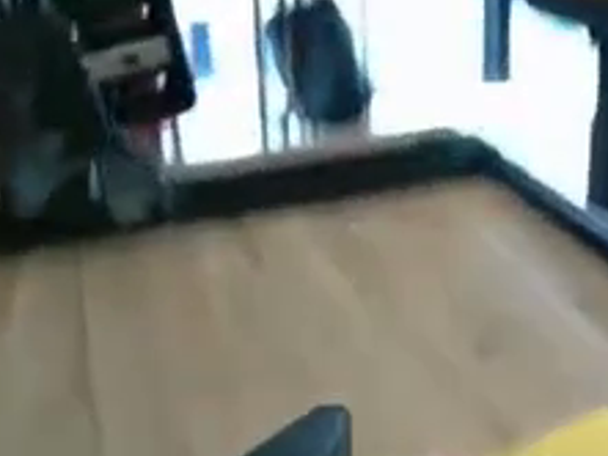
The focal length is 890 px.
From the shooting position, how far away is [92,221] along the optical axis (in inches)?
29.48

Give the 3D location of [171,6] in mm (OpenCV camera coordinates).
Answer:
(-50, -87, 372)

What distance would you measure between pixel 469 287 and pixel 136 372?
0.225 metres

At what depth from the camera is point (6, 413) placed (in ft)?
1.661

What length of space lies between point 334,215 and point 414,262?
107mm

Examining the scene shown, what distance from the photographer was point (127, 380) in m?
0.526

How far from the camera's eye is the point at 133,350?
0.559 metres

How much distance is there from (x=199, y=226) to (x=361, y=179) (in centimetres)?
15.4

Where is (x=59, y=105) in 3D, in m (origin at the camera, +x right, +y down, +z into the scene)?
(-0.086, -0.043, 0.342)

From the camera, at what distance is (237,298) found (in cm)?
61.0

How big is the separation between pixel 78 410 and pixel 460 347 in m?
0.220

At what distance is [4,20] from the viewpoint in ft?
1.087

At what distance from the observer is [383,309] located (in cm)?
58.4

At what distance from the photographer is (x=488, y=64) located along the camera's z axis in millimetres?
4138

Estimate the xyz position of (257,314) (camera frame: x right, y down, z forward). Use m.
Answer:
(-0.028, 0.057, 0.588)

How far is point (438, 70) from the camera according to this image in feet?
13.702
